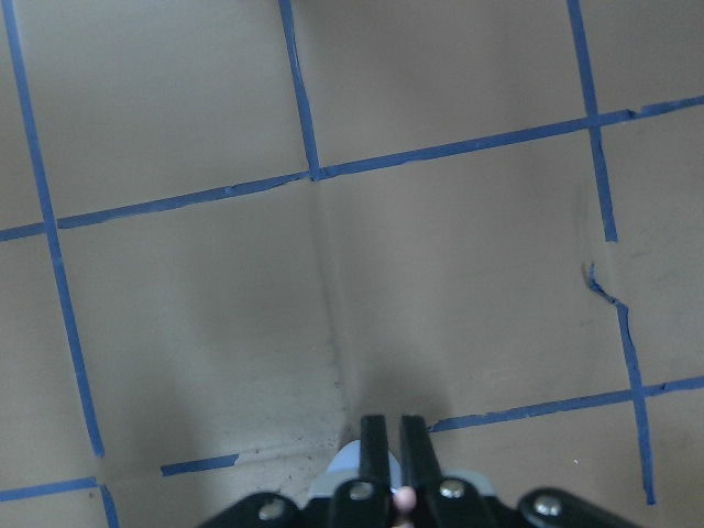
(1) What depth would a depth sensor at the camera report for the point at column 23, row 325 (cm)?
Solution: Roughly 46.2 cm from the viewpoint.
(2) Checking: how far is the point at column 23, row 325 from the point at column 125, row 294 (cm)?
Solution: 10.1 cm or so.
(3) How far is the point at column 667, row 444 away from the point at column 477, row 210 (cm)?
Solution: Roughly 26.2 cm in a straight line.
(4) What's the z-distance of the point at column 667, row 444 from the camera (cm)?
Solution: The point at column 667, row 444 sits about 44.0 cm away.
